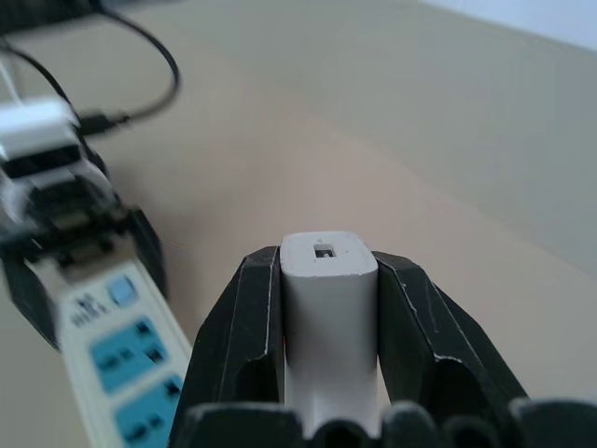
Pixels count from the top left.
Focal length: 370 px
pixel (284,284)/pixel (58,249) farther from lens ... Pixel (58,249)
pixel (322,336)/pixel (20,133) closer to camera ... Pixel (322,336)
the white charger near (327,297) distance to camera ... 7.9 centimetres
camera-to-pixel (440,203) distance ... 31.8 centimetres
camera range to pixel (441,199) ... 32.1 centimetres
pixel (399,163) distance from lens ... 35.2 centimetres
